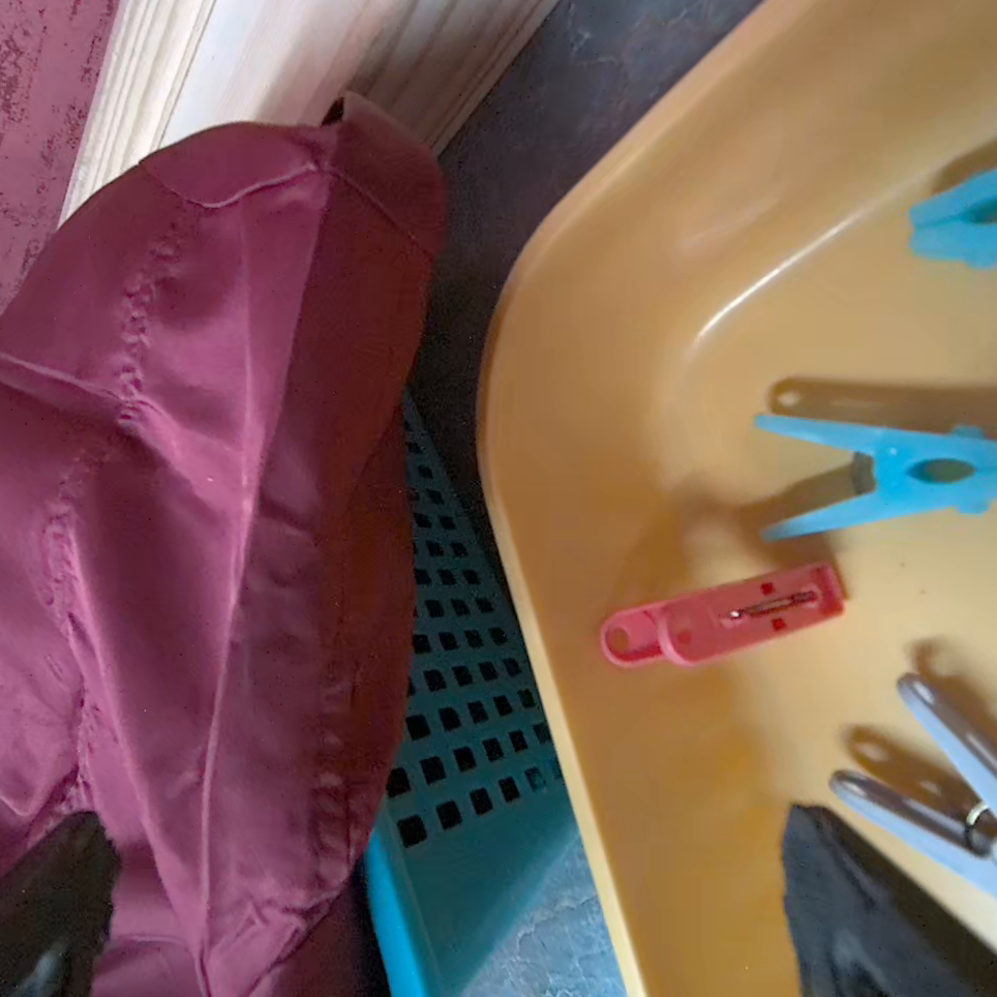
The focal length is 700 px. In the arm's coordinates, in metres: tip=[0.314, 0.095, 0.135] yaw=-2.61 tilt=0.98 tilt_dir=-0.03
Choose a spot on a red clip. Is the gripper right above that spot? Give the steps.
Red clip: at (689, 629)
Going straight down, the gripper lands at: (830, 685)
Gap right in the picture ≈ -0.007 m
Gap up in the picture ≈ 0.018 m
Picture right, in the arm's axes = (cos(yaw), sin(yaw)) = (cos(-2.61), sin(-2.61)) = (-0.862, -0.507)
Picture up, in the arm's axes = (-sin(yaw), cos(yaw)) = (0.507, -0.862)
Move = gap right × picture right + gap up × picture up = -0.007 × (-0.862, -0.507) + 0.018 × (0.507, -0.862) = (0.015, -0.012) m
New position = tip + move = (0.314, 0.095) + (0.015, -0.012) = (0.329, 0.083) m
Distance to move = √(0.015² + (-0.012)²) = 0.019 m
Lined up (within 0.02 m)? 0.019 < 0.02, so yes
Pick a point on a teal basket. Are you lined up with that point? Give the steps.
Teal basket: at (475, 826)
Going straight down, the gripper lands at: (830, 685)
Gap right in the picture ≈ -0.059 m
Gap up in the picture ≈ -0.037 m
Picture right, in the arm's axes = (cos(yaw), sin(yaw)) = (cos(-2.61), sin(-2.61)) = (-0.862, -0.507)
Picture up, in the arm's axes = (-sin(yaw), cos(yaw)) = (0.507, -0.862)
Move = gap right × picture right + gap up × picture up = -0.059 × (-0.862, -0.507) + (-0.037) × (0.507, -0.862) = (0.032, 0.062) m
New position = tip + move = (0.314, 0.095) + (0.032, 0.062) = (0.346, 0.157) m
Distance to move = √(0.032² + 0.062²) = 0.070 m
Lined up (within 0.02 m)? 0.070 ≥ 0.02, so no
